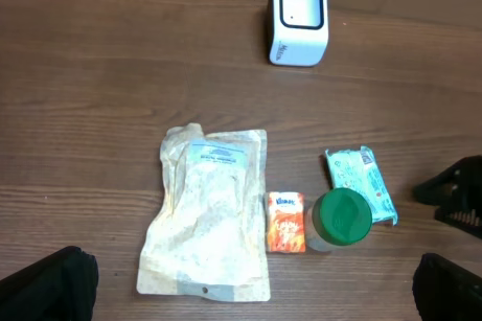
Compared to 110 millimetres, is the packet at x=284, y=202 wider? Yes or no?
No

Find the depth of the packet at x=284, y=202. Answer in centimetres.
44.1 centimetres

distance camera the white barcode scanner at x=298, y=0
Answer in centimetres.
52.8 centimetres

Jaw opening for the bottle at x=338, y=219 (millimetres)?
78 millimetres

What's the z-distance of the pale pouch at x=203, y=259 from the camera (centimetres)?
40.3 centimetres

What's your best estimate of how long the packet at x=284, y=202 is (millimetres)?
75 millimetres

